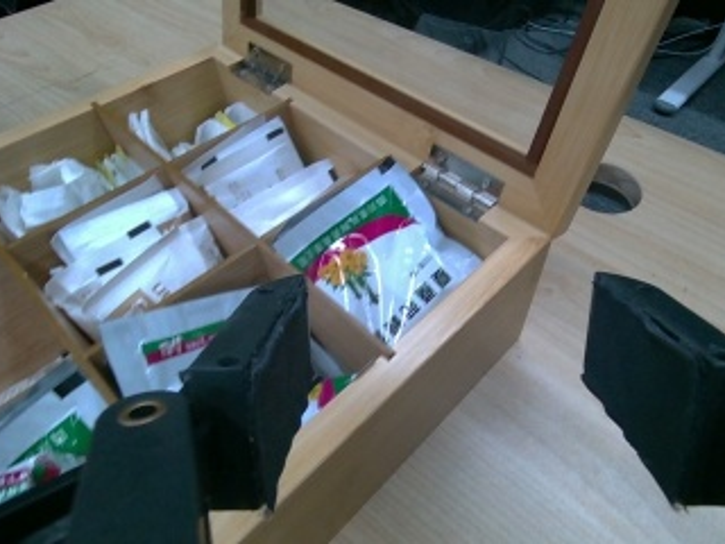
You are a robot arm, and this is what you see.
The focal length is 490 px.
If the lid gets towed away from the middle of the image, which side goes first, right or left? Right.
Which vertical edge of the picture, left or right, is furthest from the lid? Left.
